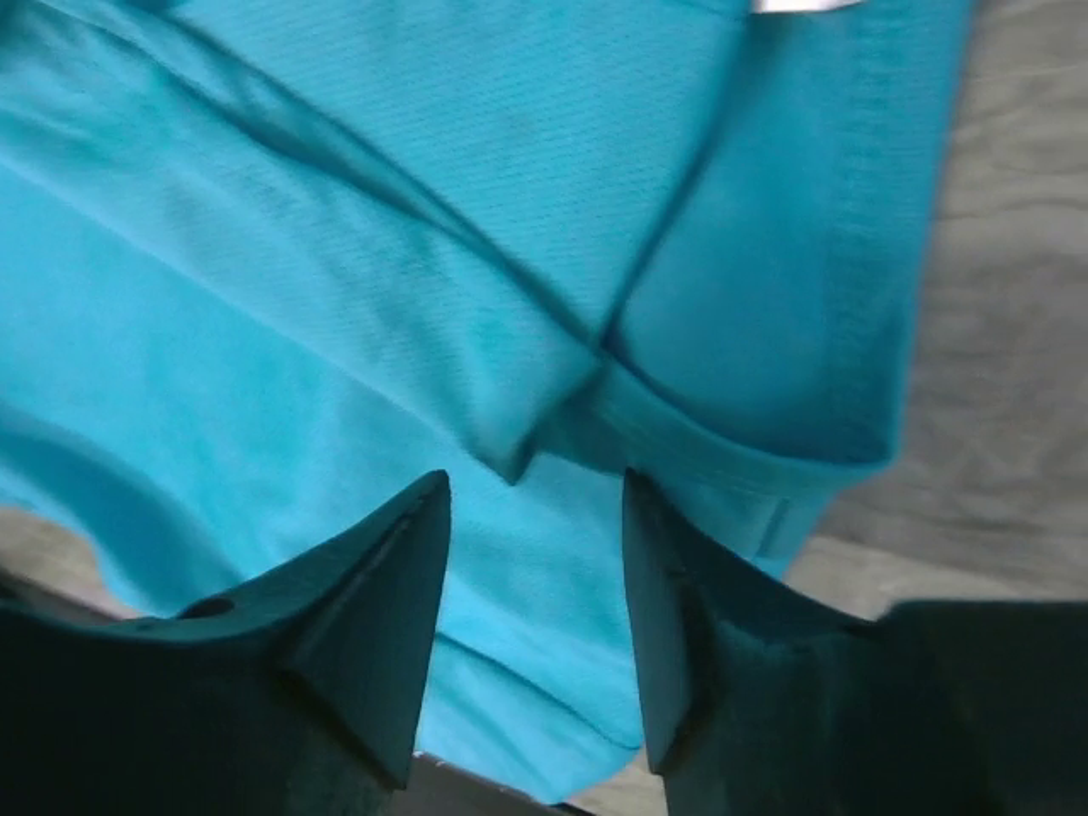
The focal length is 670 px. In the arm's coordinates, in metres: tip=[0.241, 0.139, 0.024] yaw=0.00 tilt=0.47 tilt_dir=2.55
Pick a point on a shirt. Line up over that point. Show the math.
Shirt: at (510, 340)
Spot straight below the gripper: (552, 459)
Gap right in the picture: about -0.007 m
Gap up in the picture: about 0.033 m
Picture right, in the arm's axes = (cos(yaw), sin(yaw)) = (cos(0.00), sin(0.00)) = (1.000, 0.000)
Picture up, in the arm's axes = (-sin(yaw), cos(yaw)) = (0.000, 1.000)
Move = gap right * picture right + gap up * picture up = -0.007 * (1.000, 0.000) + 0.033 * (0.000, 1.000) = (-0.007, 0.033) m
Goal = tip + move = (0.241, 0.139) + (-0.007, 0.033) = (0.234, 0.172) m
Length of the move = sqrt((-0.007)^2 + 0.033^2) = 0.034 m
Lined up before moving (within 0.02 m)? 0.034 >= 0.02, so no
